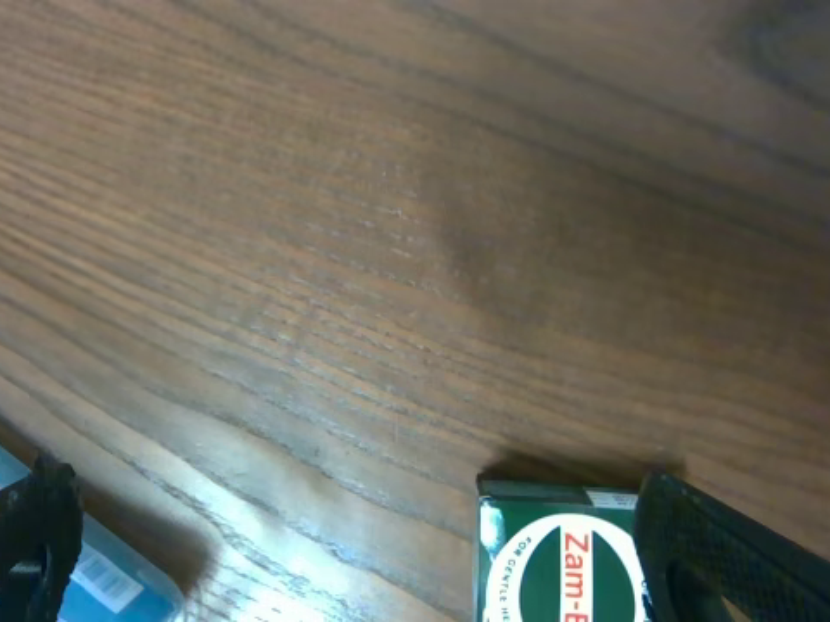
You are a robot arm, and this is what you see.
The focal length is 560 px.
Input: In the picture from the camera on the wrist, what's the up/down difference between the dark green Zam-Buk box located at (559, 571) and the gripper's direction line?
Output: The up/down move of the end effector in its own frame that lines it up with the dark green Zam-Buk box is 3.2in down.
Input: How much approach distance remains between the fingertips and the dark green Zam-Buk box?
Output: The axial distance from the jaws to the dark green Zam-Buk box is 2.2in.
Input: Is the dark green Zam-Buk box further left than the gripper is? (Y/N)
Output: N
